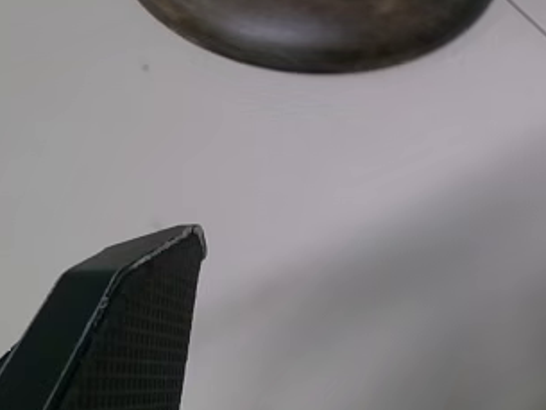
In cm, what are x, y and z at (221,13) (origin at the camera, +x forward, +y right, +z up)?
(25.5, -1.8, 6.8)

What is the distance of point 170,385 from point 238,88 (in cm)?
17.0

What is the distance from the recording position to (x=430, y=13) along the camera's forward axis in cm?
25.1

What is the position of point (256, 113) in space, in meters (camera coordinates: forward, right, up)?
(0.243, -0.005, 0.031)

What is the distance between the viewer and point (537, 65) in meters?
0.258

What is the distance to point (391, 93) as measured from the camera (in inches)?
9.82

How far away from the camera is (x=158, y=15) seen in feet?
0.853

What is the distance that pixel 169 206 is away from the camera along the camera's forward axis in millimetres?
219

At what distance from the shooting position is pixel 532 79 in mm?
254

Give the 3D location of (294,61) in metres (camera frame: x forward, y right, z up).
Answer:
(0.251, 0.008, 0.051)

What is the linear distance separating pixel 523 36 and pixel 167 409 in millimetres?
225

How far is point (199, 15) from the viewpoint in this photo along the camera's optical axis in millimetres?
255

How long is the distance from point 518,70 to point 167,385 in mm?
210

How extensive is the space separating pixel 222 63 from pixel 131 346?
0.189 metres

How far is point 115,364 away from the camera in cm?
7.3

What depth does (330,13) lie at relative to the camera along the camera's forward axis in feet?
0.822
